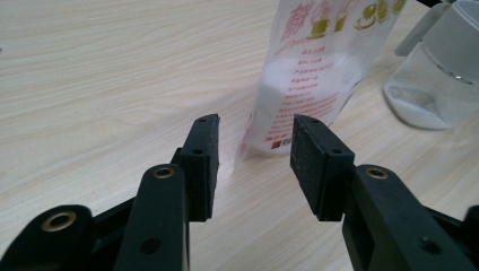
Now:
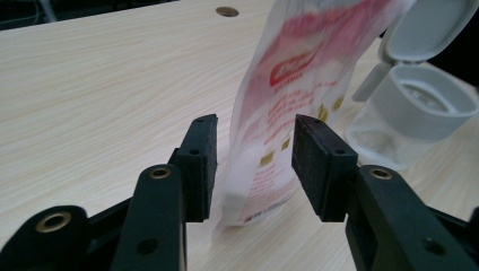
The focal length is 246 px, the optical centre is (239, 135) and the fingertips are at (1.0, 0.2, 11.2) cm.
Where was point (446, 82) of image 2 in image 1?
out of view
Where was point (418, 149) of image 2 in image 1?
[471, 106]
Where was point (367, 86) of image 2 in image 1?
[414, 36]
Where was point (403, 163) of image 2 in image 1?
[450, 121]
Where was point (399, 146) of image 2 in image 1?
[447, 102]
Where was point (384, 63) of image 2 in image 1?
[441, 4]
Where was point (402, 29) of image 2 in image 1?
out of view
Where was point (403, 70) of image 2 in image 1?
[470, 6]
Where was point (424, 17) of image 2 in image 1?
out of view
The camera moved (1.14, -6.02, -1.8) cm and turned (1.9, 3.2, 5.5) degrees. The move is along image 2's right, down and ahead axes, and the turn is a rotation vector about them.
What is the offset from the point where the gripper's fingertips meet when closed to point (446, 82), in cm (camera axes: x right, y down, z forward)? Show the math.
Match in image 1: out of view, so can't triangulate
Estimated depth ≈ 26.0 cm
Right of the camera ≈ 22.2 cm
Down from the camera ≈ -5.7 cm
From the fingertips = (right, down, depth) − fingertips = (22.2, -5.7, 26.0) − (1.0, 0.2, 11.2) = (21.2, -5.9, 14.8) cm
If I closed now, would that point be between the fingertips? no
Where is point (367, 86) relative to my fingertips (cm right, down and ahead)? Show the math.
Match in image 1: (414, 36)
Lens distortion: small
With the camera's turn undone = (414, 36) rotated by (-1.9, -3.2, -5.5) degrees = (383, 34)
Disparity in y = 34 − 86 = -52 px
Pixels from centre = 34 − 135 = -101 px
Depth = (focal length × move down − pixels from centre × move ahead) / disparity = (246 × (-6.02) − (-101) × (-1.8)) / (-52) = (-1480.92 − 181.8) / (-52) = -1662.72 / (-52) = 32.0 cm
Right of the camera ≈ 16.9 cm
Down from the camera ≈ -6.5 cm
From the fingertips = (right, down, depth) − fingertips = (16.9, -6.5, 32.0) − (1.0, 0.2, 11.2) = (15.9, -6.7, 20.8) cm
If I closed now, would that point be between the fingertips? no
